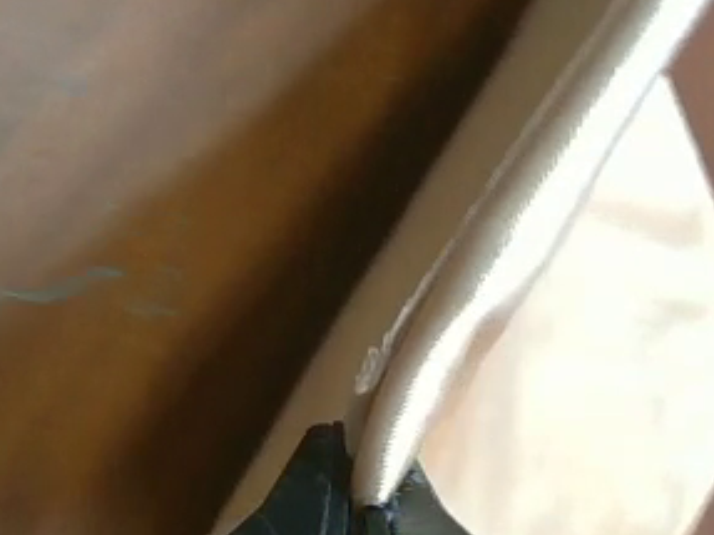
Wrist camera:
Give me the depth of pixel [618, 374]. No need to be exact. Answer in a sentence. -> It's roughly 33 centimetres from the lens.
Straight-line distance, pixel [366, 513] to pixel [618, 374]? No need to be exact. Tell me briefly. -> 24 centimetres or so.
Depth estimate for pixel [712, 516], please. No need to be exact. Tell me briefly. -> Somewhere near 38 centimetres.
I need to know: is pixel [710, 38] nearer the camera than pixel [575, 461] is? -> No.
